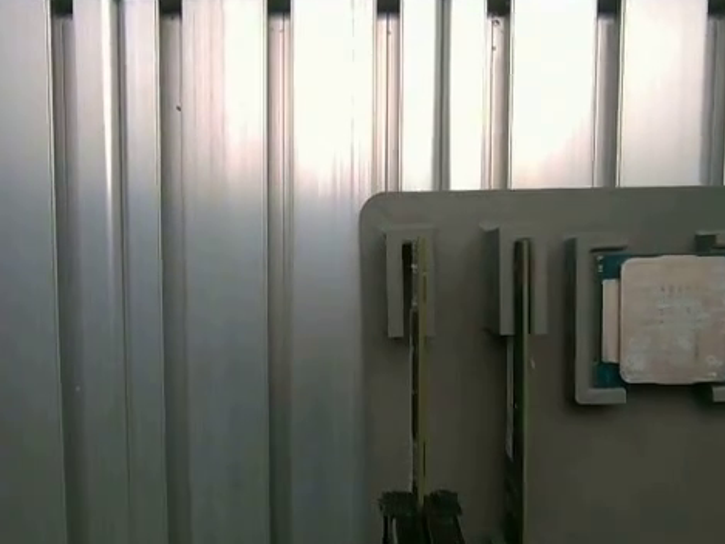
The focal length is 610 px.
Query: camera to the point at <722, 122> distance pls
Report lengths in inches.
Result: 8.8
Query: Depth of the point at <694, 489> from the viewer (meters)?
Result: 0.215
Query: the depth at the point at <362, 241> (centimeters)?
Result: 22.2
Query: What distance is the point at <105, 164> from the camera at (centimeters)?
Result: 22.9
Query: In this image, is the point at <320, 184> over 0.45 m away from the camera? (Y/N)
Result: N
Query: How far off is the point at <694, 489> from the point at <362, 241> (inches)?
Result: 6.0
